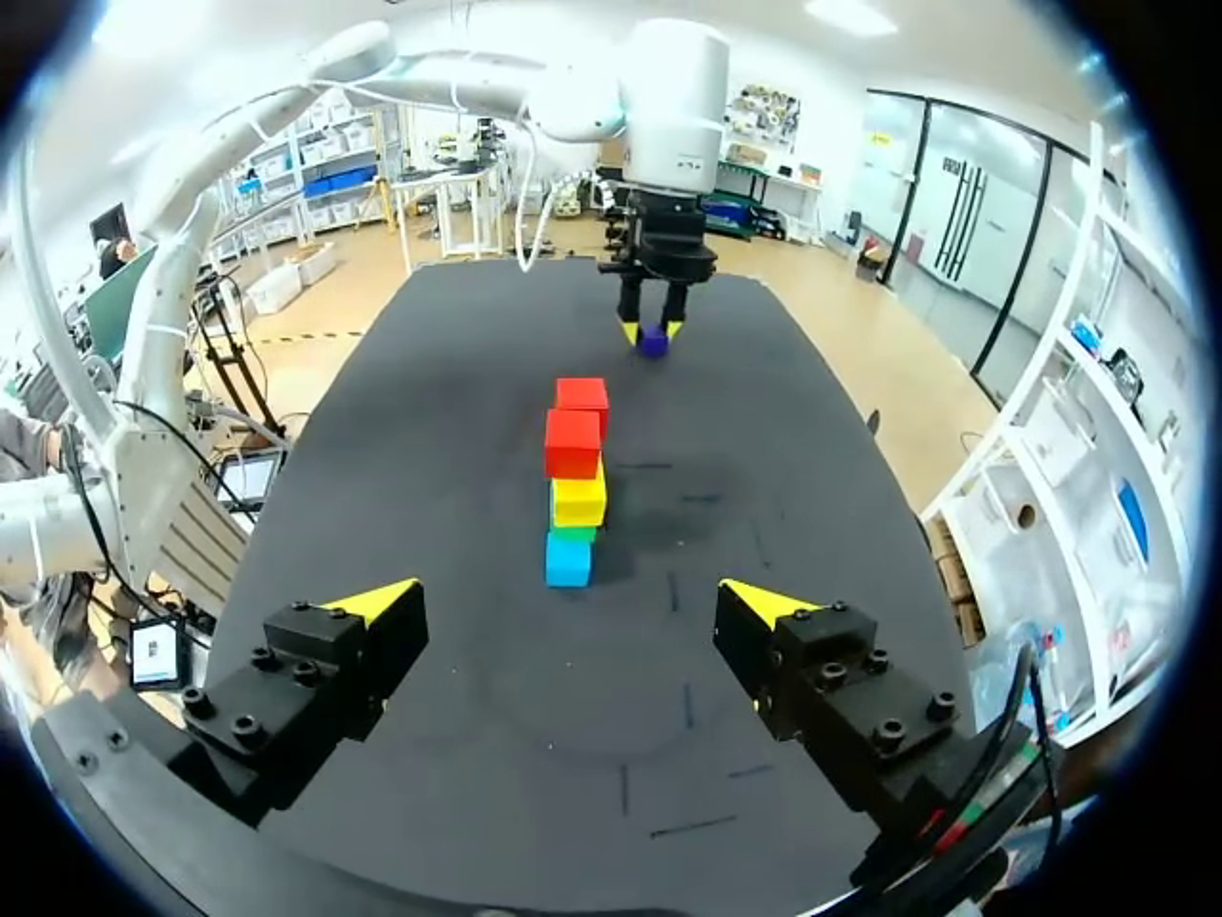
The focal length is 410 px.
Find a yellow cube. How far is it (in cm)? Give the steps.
Location: (579, 501)
Endpoints: (552, 490), (606, 490)
Span in the image = 606 - 552 = 54 px
Real span ~ 3.1 cm
Depth = focal length * real span / span in the image = 410 * 3.1 / 54 = 23.5 cm
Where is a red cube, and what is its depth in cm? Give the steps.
Location: (569, 444)
Endpoints: (572, 411), (572, 478)
Span in the image = 478 - 411 = 67 px
Real span ~ 3.9 cm
Depth = focal length * real span / span in the image = 410 * 3.9 / 67 = 23.9 cm
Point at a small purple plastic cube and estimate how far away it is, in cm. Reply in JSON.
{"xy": [655, 342], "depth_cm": 47.7}
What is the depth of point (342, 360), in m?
1.754
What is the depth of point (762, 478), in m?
0.364
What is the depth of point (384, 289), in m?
2.298
